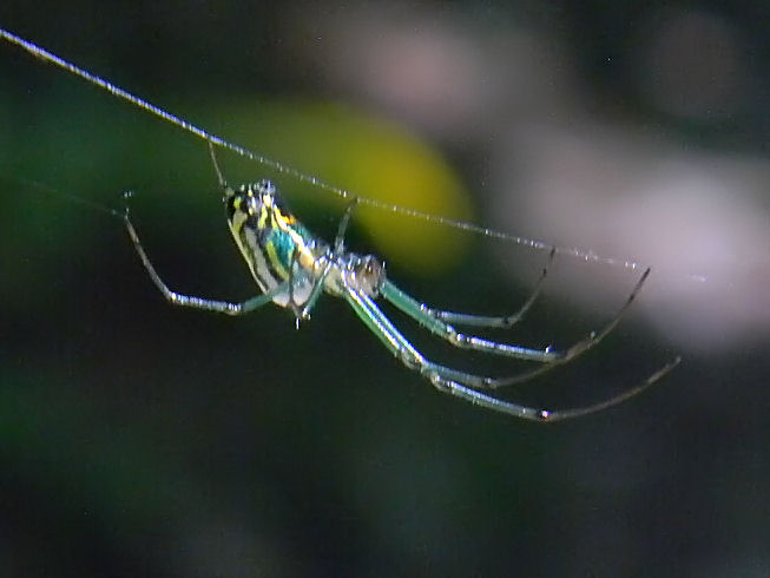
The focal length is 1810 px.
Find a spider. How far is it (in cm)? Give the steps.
Position in the image: (363, 284)
Edge pixels: (127, 199), (627, 398)
Apparent size = sqrt((627 - 127)^2 + (398 - 199)^2) = 538 px
Actual size: about 2.1 cm
Depth = focal length * actual size / apparent size = 1810 * 2.1 / 538 = 7.1 cm
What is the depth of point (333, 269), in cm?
7.1
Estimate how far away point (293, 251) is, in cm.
6.9
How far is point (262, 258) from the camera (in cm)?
6.9
